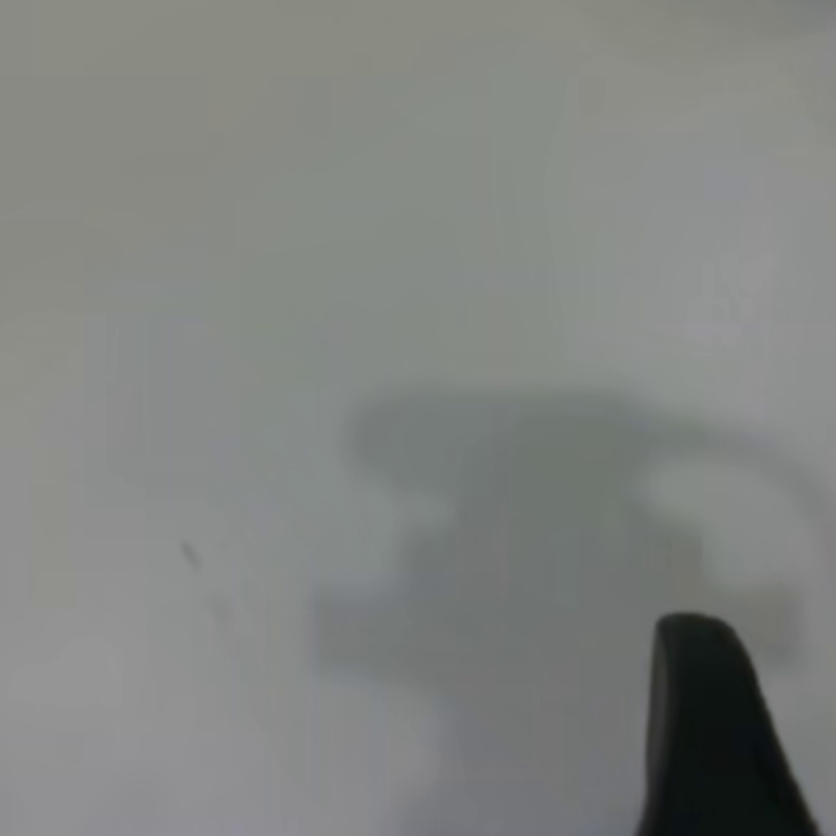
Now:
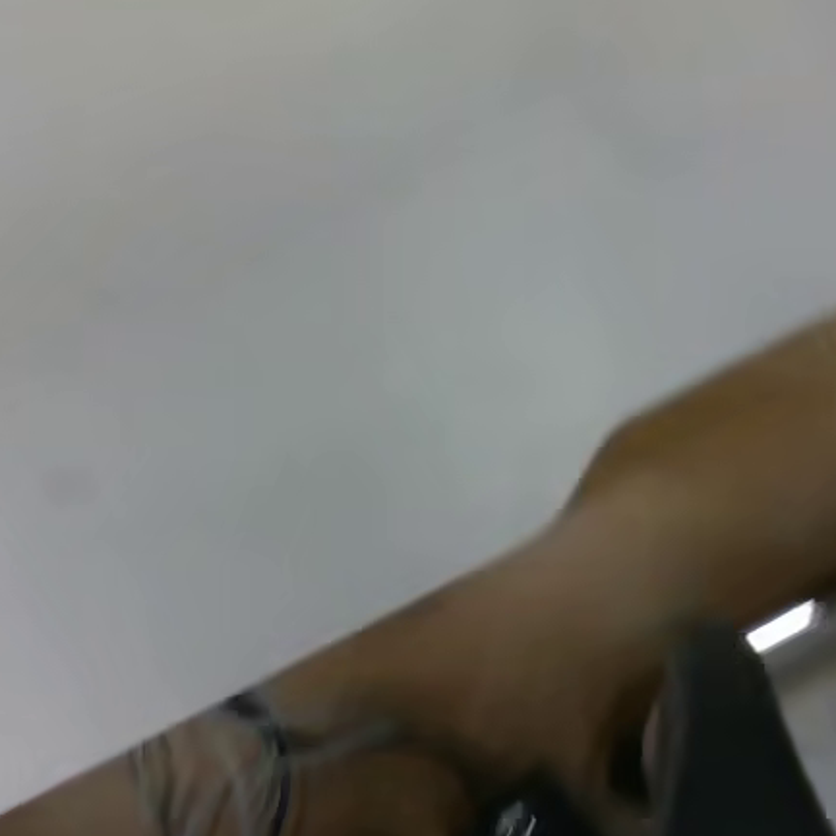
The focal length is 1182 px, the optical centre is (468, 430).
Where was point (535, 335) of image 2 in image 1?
out of view
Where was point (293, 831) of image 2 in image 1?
out of view
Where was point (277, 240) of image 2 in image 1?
[661, 561]
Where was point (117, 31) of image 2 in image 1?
[468, 322]
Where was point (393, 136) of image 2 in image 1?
[794, 436]
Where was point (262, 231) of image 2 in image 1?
[642, 550]
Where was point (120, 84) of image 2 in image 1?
[475, 383]
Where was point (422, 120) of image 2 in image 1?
[829, 417]
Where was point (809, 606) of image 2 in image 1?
out of view
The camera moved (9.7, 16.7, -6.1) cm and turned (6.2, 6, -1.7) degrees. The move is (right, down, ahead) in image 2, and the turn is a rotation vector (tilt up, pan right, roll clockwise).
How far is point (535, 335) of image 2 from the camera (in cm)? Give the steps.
Match in image 1: out of view, so can't triangulate
Depth: about 46.3 cm
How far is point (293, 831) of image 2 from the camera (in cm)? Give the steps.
Match in image 1: out of view, so can't triangulate
Depth: about 45.1 cm
